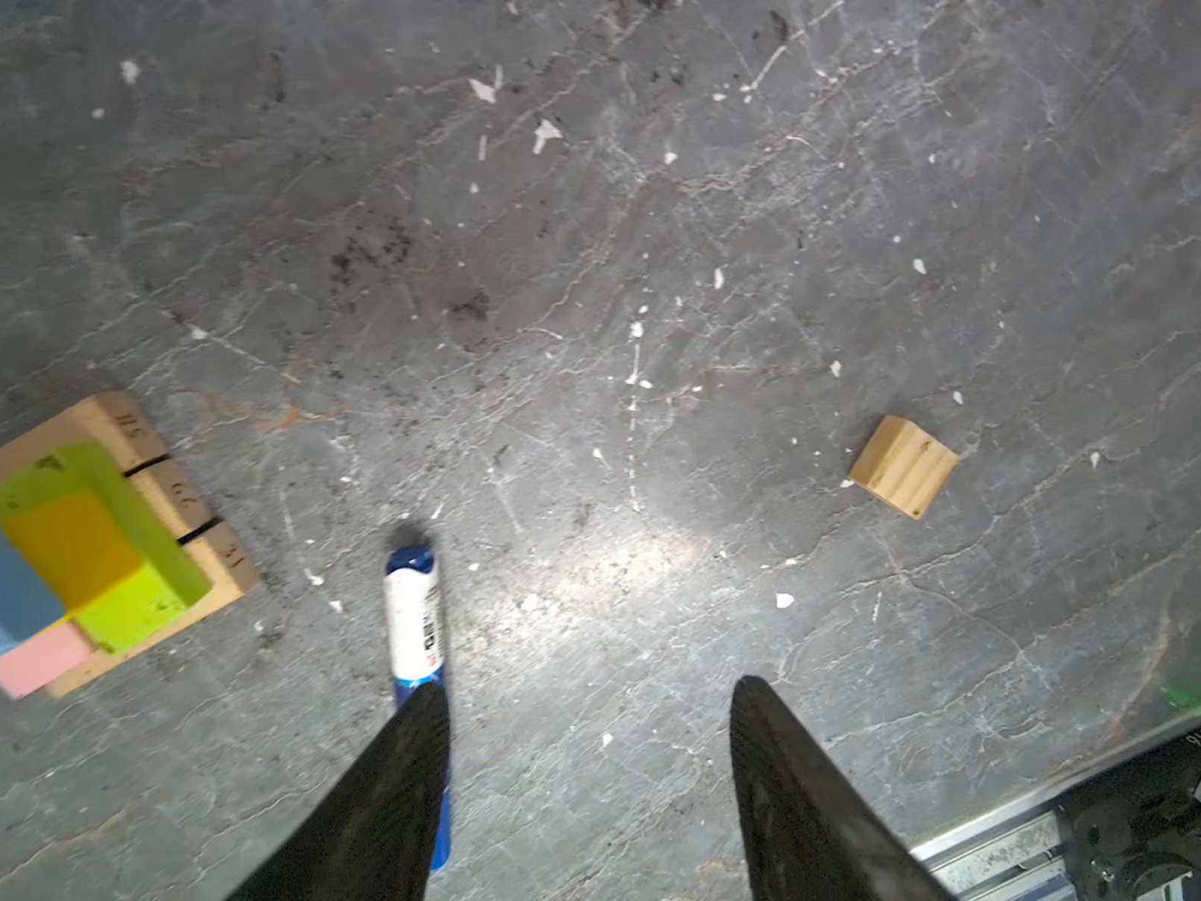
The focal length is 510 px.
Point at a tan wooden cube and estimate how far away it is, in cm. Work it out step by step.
Position in the image: (904, 464)
Endpoints: (869, 442), (939, 489)
Apparent size = √((939 − 869)² + (489 − 442)²) = 84 px
Physical size ≈ 3.3 cm
Distance from the camera = focal length × physical size ÷ apparent size = 510 × 3.3 ÷ 84 = 20.0 cm
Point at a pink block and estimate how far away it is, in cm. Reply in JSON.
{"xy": [59, 646], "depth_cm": 16.2}
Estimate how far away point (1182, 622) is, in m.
0.26
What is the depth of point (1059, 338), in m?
0.22
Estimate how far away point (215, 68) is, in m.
0.16
